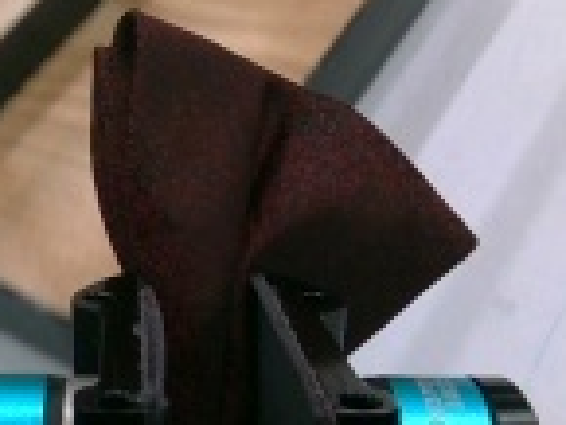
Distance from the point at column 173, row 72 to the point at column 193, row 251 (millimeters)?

about 26 mm

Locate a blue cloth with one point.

I'd need a view that shows the blue cloth, and this one doesn't.

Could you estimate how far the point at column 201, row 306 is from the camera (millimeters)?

about 106 mm

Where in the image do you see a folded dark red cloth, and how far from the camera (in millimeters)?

column 267, row 200, 115 mm

